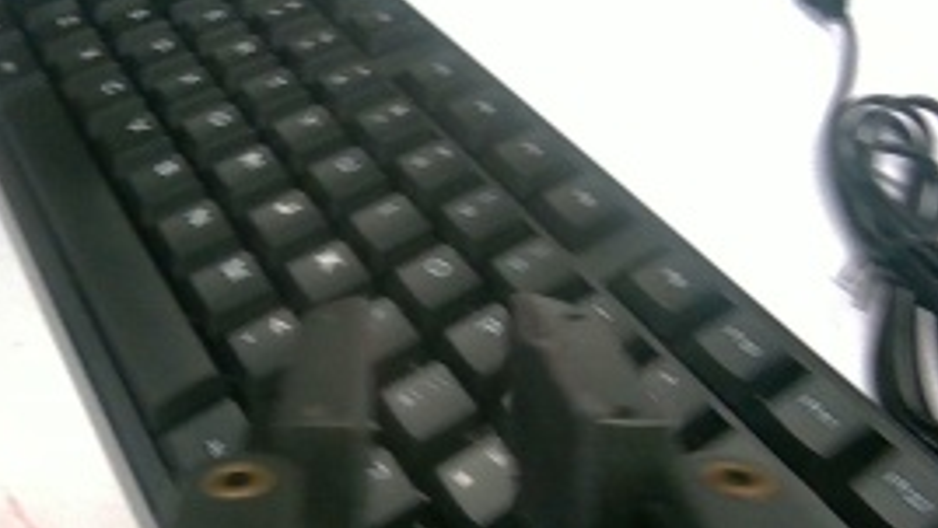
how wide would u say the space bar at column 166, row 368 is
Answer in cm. 1.5
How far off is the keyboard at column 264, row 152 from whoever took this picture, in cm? 18.7
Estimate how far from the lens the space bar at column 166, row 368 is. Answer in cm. 15.4
